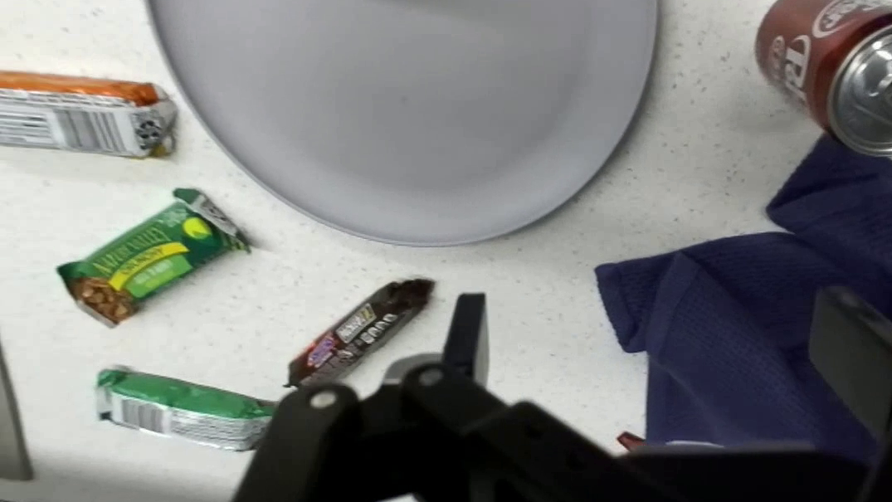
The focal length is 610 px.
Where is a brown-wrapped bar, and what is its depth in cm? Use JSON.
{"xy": [361, 331], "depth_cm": 40.7}
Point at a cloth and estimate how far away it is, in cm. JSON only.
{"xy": [738, 344], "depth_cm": 35.1}
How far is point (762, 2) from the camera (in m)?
0.32
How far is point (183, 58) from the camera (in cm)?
33.6
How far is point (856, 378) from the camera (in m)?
0.14
